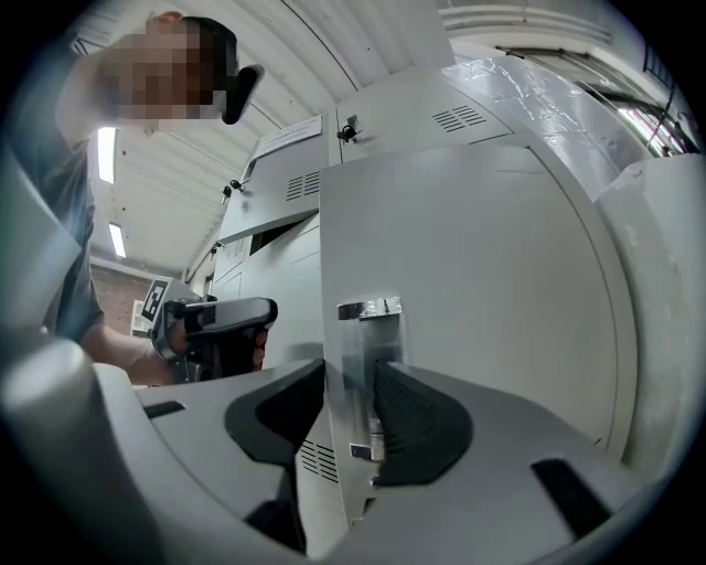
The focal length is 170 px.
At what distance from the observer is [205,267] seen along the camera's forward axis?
2803mm

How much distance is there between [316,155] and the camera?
12.35 inches

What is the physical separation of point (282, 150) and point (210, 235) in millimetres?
2950

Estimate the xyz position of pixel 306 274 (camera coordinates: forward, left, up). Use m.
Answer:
(0.245, 0.069, 0.010)

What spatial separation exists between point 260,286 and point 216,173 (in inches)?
82.49

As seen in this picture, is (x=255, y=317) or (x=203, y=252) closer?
(x=255, y=317)

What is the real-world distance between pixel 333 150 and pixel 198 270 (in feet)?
13.907

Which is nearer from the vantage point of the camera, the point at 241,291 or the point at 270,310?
the point at 270,310

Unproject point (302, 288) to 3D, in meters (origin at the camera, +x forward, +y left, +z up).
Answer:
(0.242, 0.073, -0.012)

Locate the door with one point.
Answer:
[474,277]

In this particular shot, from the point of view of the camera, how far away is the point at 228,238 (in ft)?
0.997

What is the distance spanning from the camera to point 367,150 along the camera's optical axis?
0.794 ft

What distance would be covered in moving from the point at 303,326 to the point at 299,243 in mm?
137

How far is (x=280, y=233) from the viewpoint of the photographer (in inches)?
12.73

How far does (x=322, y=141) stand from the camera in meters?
0.328

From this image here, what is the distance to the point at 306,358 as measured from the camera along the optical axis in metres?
0.210

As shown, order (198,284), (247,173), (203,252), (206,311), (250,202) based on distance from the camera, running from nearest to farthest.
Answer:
(206,311)
(250,202)
(247,173)
(203,252)
(198,284)

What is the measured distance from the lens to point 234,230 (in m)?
0.296
